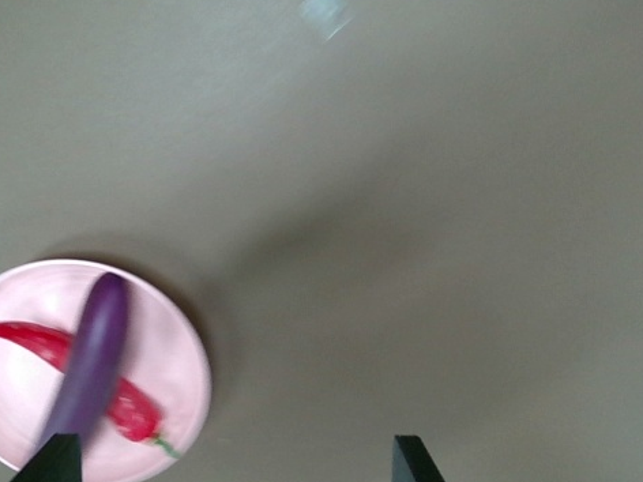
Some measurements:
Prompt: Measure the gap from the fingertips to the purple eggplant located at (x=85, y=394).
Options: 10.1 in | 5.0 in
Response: 10.1 in

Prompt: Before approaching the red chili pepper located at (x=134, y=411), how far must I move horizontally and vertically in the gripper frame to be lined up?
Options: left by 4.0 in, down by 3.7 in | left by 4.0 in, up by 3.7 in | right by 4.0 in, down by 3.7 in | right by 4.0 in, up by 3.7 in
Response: left by 4.0 in, down by 3.7 in

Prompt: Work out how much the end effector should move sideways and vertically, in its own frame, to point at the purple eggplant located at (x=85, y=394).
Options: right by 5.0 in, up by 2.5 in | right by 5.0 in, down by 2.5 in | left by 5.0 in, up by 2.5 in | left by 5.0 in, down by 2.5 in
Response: left by 5.0 in, down by 2.5 in

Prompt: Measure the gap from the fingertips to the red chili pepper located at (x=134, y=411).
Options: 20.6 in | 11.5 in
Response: 11.5 in

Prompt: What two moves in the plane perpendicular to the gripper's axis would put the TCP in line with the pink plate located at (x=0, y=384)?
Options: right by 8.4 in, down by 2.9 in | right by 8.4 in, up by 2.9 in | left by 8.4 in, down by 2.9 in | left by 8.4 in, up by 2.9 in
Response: left by 8.4 in, down by 2.9 in

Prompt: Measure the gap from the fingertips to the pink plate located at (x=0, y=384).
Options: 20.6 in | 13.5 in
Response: 13.5 in

